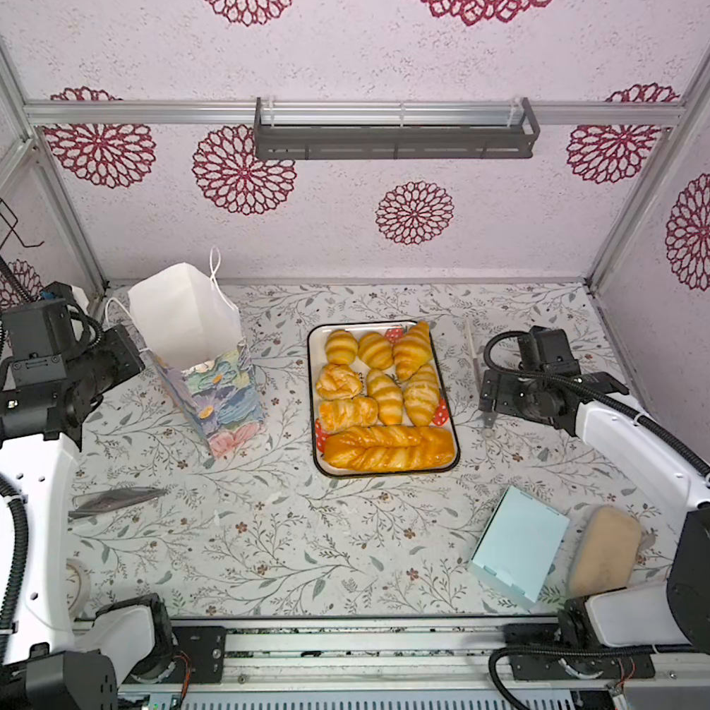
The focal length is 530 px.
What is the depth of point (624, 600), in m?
0.59
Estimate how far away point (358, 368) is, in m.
1.08
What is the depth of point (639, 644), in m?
0.58
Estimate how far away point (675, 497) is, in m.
0.48
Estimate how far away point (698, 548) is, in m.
0.44
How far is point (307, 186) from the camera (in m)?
1.10
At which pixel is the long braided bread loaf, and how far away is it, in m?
(359, 448), 0.926 m
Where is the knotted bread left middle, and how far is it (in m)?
(334, 381), 1.013 m
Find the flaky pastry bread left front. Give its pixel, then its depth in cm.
(337, 413), 96.0 cm
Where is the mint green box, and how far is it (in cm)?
(521, 534), 83.7 cm
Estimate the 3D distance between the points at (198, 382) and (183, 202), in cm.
50.0
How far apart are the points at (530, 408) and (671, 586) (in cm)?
28.8
